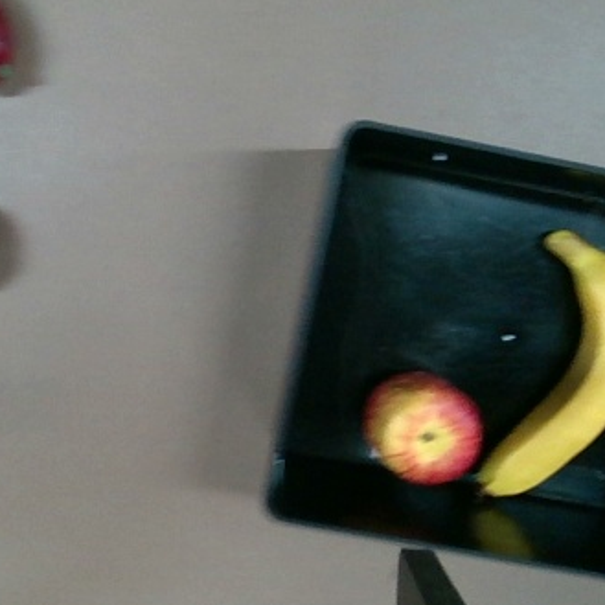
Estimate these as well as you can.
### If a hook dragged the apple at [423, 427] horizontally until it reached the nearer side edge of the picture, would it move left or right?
Right

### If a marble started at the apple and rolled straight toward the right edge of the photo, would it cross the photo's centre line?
No

